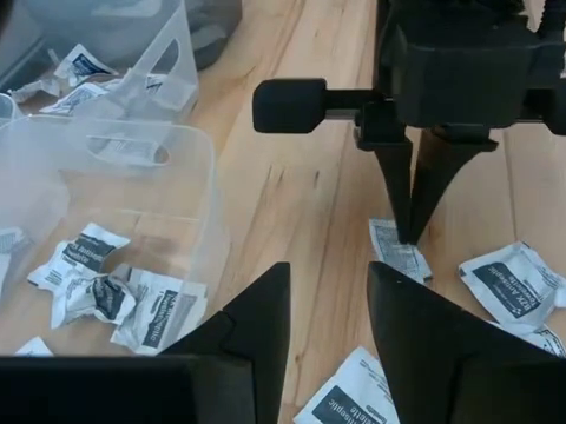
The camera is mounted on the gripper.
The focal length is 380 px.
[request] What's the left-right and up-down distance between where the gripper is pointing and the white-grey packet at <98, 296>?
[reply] Getting the TCP in line with the white-grey packet at <98, 296> takes 0.131 m left and 0.070 m down.
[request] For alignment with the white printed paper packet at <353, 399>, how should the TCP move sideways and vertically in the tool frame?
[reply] Along its own axes, the gripper should go toward the white printed paper packet at <353, 399> by 0.019 m right and 0.102 m down.
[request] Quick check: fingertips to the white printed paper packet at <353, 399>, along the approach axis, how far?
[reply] The fingertips would draw level with the white printed paper packet at <353, 399> after a forward move of 0.057 m.
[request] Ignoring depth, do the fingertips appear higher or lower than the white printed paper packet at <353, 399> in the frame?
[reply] In the frame, the fingertips appear higher than the white printed paper packet at <353, 399>.
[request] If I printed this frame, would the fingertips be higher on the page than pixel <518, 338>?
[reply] Yes.
